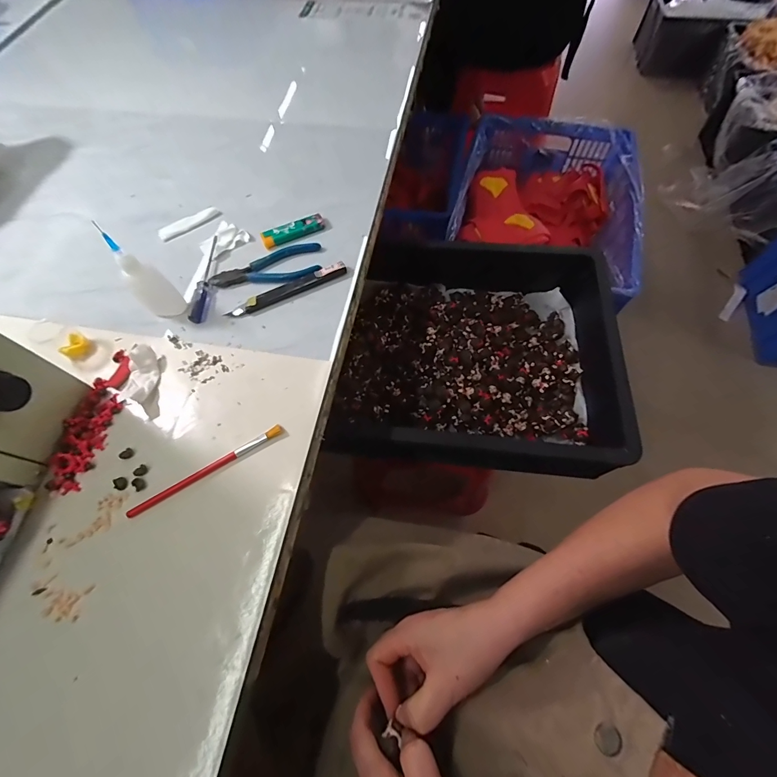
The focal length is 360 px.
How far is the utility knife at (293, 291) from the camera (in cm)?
41.5
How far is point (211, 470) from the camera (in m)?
0.327
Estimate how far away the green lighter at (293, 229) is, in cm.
45.3
